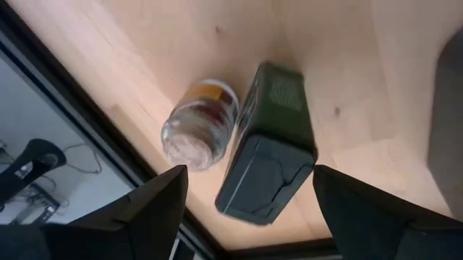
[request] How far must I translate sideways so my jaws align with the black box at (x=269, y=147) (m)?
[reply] Right: 0.004 metres
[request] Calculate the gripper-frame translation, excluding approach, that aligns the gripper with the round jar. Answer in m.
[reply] Left: 0.029 metres, up: 0.015 metres
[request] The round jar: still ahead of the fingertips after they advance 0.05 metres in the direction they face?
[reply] Nope
